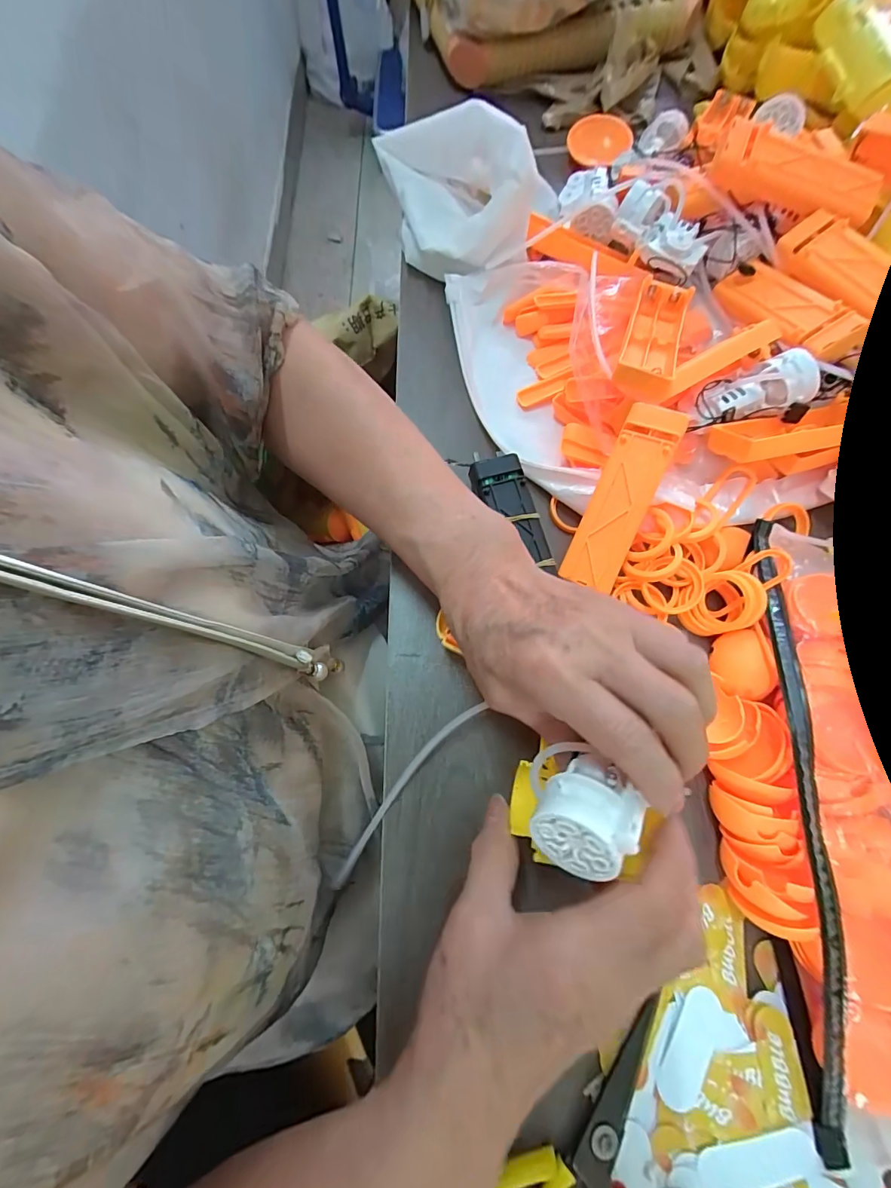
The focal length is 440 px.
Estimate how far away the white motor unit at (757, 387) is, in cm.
28.0
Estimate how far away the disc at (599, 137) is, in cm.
38.7
